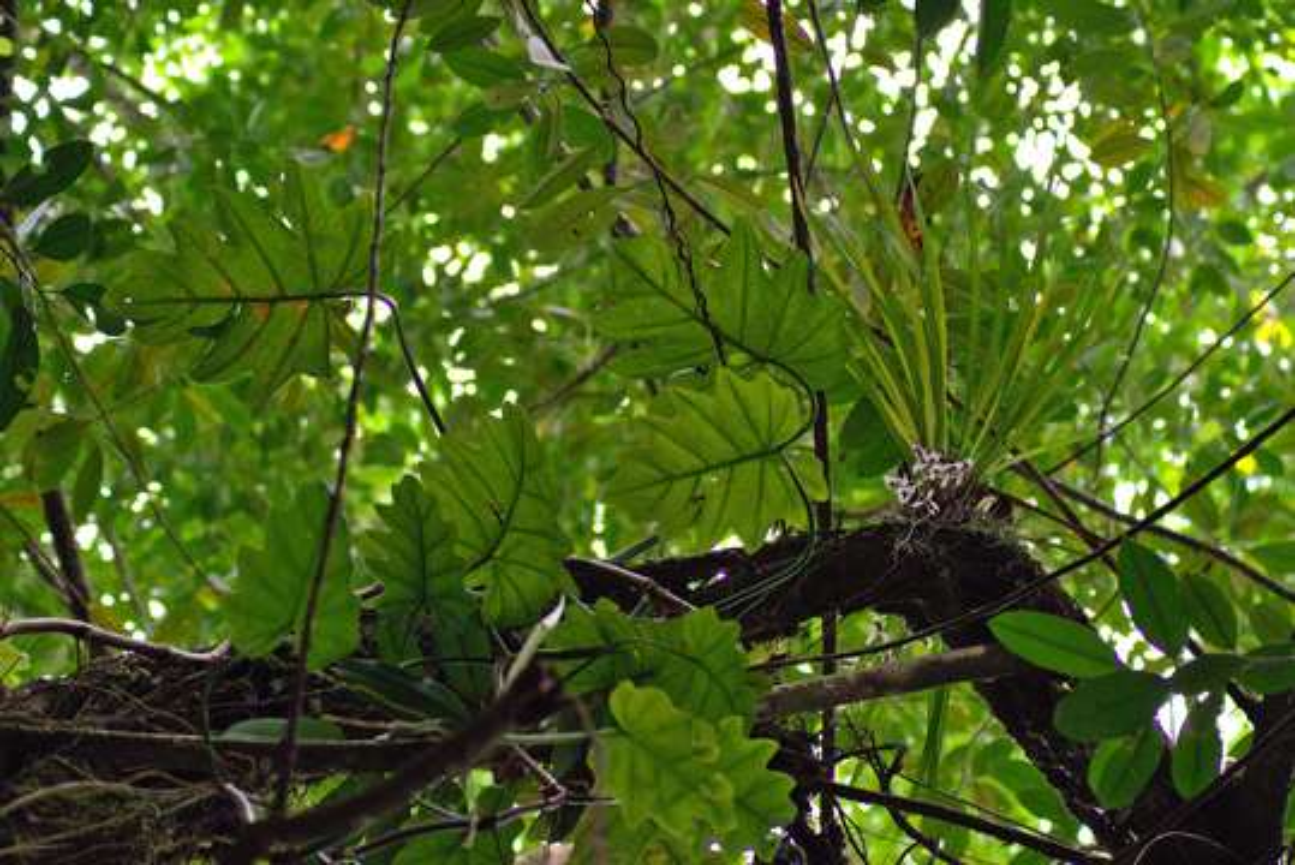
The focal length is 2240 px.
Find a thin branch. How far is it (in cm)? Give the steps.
Location: (1070, 565)
Edge pixels: (782, 661), (1291, 416)
Span in the image = sqrt((1291 - 782)^2 + (661 - 416)^2) = 565 px
Actual span ≈ 50.7 cm
Distance from the camera = focal length * actual span / span in the image = 2240 * 50.7 / 565 = 201.0 cm
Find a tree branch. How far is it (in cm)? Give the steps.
Location: (890, 681)
Edge pixels: (760, 705), (1019, 659)
Span in the image = sqrt((1019 - 760)^2 + (705 - 659)^2) = 263 px
Actual span ≈ 23.7 cm
Distance from the camera = focal length * actual span / span in the image = 2240 * 23.7 / 263 = 201.9 cm
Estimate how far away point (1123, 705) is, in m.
1.83
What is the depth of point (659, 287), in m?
2.06
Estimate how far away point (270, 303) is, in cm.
216.4
